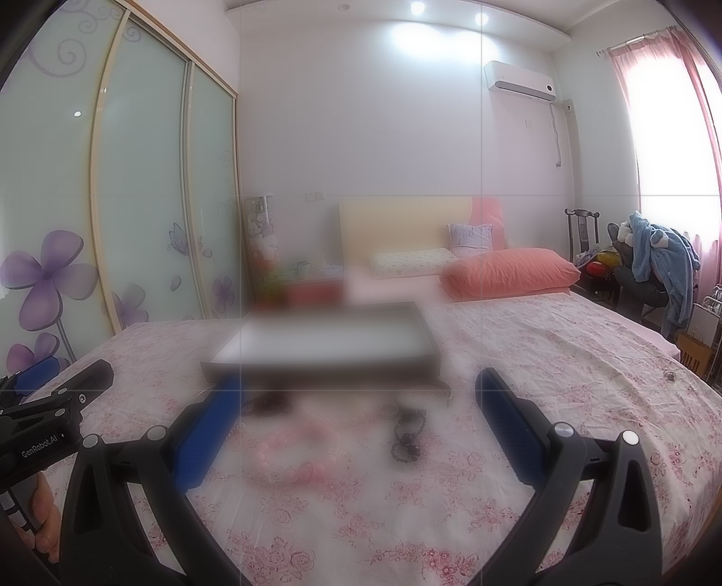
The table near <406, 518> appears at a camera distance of 153 mm.
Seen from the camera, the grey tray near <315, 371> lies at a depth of 329 mm.
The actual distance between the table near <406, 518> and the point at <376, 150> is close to 2488 mm.
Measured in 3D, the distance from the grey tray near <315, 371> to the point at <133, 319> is 1165 mm.
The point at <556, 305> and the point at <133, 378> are 842 mm apart.
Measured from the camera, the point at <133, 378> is 338 mm away.
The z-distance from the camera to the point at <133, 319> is 956 mm.
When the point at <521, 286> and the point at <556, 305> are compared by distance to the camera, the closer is the point at <556, 305>.
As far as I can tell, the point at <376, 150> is 2205 mm from the camera.
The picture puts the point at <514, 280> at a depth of 1184 mm.
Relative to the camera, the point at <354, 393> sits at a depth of 320 mm.
